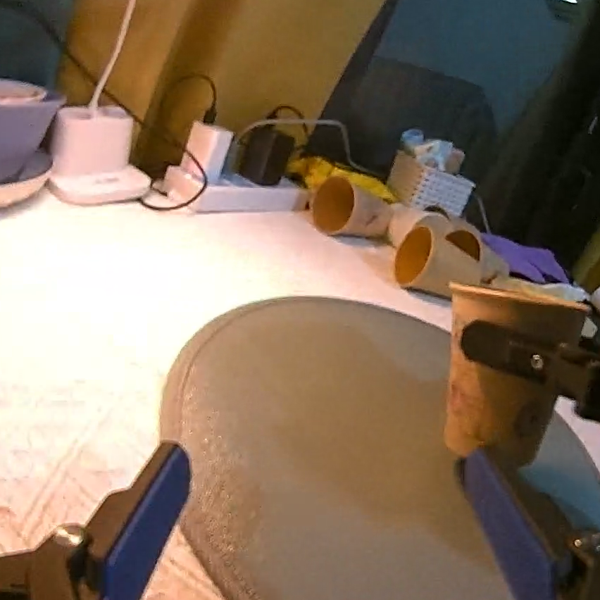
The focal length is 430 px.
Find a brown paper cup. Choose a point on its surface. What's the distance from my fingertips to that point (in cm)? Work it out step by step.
Where the fingertips would meet: pixel (324, 451), depth ≈ 13.1 cm
Brown paper cup: pixel (427, 263), depth ≈ 41.6 cm
Ahead = object depth - fingertip depth = 41.6 - 13.1 = 28.5 cm
Right of the fingertips ≈ 10.1 cm
Down from the fingertips ≈ -11.0 cm
Total distance = sqrt(ahead^2 + right^2 + down^2) = sqrt(28.5^2 + 10.1^2 + (-11.0)^2) = 32.2 cm
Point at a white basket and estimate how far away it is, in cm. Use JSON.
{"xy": [423, 187], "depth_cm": 56.5}
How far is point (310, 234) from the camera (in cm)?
48.9
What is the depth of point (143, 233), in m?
0.338
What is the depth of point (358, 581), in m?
0.155
